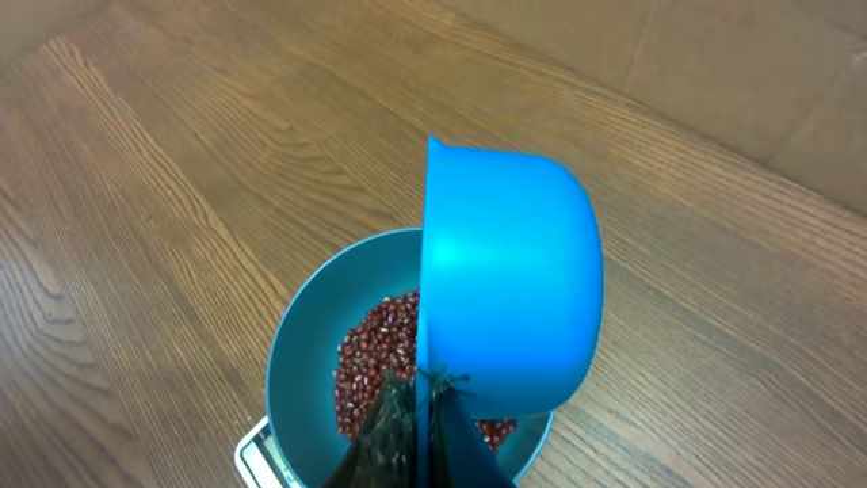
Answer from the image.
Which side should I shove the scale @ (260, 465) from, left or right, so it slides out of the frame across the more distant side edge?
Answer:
left
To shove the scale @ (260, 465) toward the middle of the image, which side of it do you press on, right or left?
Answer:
left
